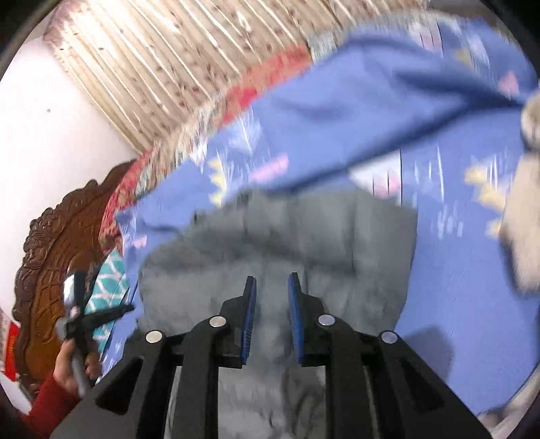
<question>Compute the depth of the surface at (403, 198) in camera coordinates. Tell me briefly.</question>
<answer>Seen from the camera, the surface at (403, 198) lies at a depth of 20.9 cm.</answer>
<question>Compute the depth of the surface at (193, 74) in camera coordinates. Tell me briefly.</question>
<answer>Seen from the camera, the surface at (193, 74) lies at a depth of 82.9 cm.</answer>
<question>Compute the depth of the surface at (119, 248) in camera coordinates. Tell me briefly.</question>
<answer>Seen from the camera, the surface at (119, 248) lies at a depth of 70.1 cm.</answer>
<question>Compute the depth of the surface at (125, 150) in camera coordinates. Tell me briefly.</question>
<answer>Seen from the camera, the surface at (125, 150) lies at a depth of 113.0 cm.</answer>
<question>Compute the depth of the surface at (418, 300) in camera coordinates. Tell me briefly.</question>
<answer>Seen from the camera, the surface at (418, 300) lies at a depth of 13.7 cm.</answer>
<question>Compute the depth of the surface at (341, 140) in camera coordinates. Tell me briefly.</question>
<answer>Seen from the camera, the surface at (341, 140) lies at a depth of 28.9 cm.</answer>
